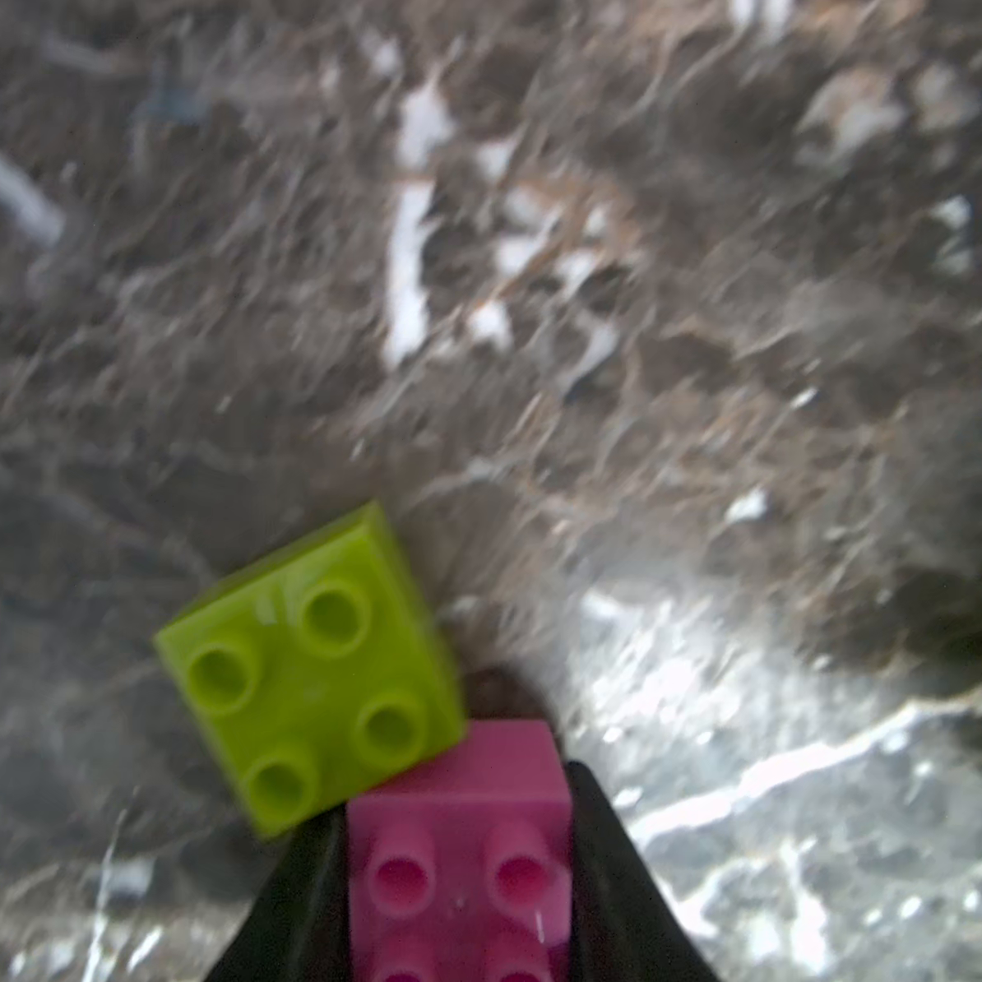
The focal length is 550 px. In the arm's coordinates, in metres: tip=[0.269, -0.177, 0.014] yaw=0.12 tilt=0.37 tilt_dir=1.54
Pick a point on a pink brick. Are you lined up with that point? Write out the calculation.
Pink brick: pixel (458, 884)
Going straight down, the gripper lands at: (448, 787)
Gap right in the picture: about 0.000 m
Gap up in the picture: about 0.001 m
Picture right, in the arm's axes = (cos(yaw), sin(yaw)) = (cos(0.12), sin(0.12)) = (0.993, 0.120)
Picture up, in the arm's axes = (-sin(yaw), cos(yaw)) = (-0.120, 0.993)
Move = gap right * picture right + gap up * picture up = 0.000 * (0.993, 0.120) + 0.001 * (-0.120, 0.993) = (0.000, 0.001) m
Target = tip + move = (0.269, -0.177) + (0.000, 0.001) = (0.269, -0.176) m
Length of the move = sqrt(0.000^2 + 0.001^2) = 0.001 m
Lined up (within 0.02 m)? 0.001 < 0.02, so yes
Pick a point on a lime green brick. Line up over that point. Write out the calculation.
Lime green brick: pixel (305, 658)
Going straight down, the gripper lands at: (448, 787)
Gap right in the picture: about -0.019 m
Gap up in the picture: about 0.031 m
Picture right, in the arm's axes = (cos(yaw), sin(yaw)) = (cos(0.12), sin(0.12)) = (0.993, 0.120)
Picture up, in the arm's axes = (-sin(yaw), cos(yaw)) = (-0.120, 0.993)
Move = gap right * picture right + gap up * picture up = -0.019 * (0.993, 0.120) + 0.031 * (-0.120, 0.993) = (-0.023, 0.029) m
Target = tip + move = (0.269, -0.177) + (-0.023, 0.029) = (0.246, -0.148) m
Length of the move = sqrt((-0.023)^2 + 0.029^2) = 0.037 m
Already lined up (within 0.02 m)? 0.037 >= 0.02, so no
